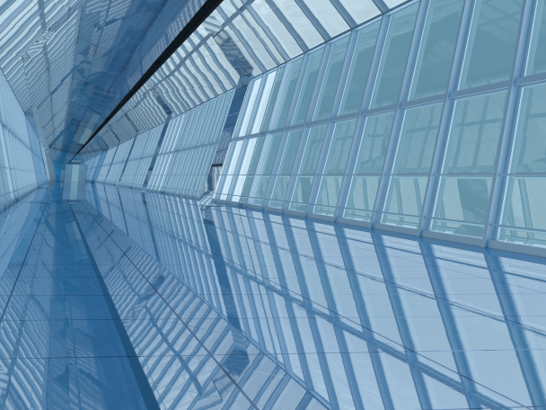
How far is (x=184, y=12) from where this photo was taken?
13.3 m

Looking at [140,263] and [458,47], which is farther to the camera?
[458,47]

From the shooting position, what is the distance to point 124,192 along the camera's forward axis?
41.5m

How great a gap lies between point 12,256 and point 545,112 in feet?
120

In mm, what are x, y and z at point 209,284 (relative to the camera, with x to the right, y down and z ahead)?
(-498, 575, 6511)

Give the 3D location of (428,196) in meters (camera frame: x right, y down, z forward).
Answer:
(2.52, -0.17, 13.28)

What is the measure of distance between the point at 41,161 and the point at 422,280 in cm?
1843

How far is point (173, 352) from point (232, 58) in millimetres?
17824

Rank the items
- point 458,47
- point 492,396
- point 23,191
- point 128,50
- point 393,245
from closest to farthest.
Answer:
point 492,396
point 393,245
point 458,47
point 128,50
point 23,191

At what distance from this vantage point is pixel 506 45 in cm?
4001

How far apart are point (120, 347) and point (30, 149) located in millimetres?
20610

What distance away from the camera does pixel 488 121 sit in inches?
1501

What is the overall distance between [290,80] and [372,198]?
395 inches

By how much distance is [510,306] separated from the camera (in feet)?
19.5

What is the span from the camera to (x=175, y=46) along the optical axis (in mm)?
17631

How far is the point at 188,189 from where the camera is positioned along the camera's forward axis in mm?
36417

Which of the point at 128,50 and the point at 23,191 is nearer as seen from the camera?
the point at 128,50

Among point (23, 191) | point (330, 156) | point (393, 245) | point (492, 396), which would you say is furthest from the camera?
point (330, 156)

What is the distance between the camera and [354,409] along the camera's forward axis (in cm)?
322

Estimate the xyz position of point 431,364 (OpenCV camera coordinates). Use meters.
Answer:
(0.71, 0.67, 4.00)

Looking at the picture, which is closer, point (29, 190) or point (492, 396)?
point (492, 396)

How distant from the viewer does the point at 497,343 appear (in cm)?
458

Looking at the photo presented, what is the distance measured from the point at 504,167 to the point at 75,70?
16126mm
